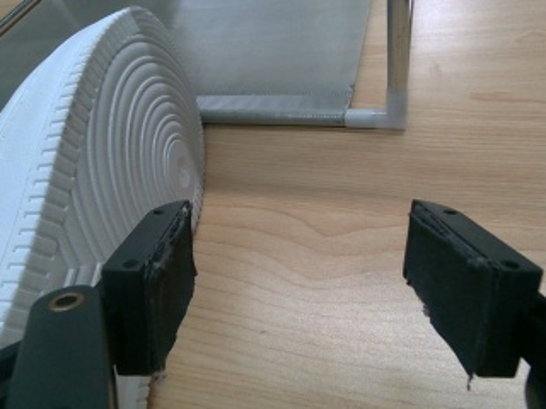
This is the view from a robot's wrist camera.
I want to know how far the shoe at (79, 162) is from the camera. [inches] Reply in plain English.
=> That's 4.8 inches.
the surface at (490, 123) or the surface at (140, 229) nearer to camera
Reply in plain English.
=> Closer: the surface at (140, 229)
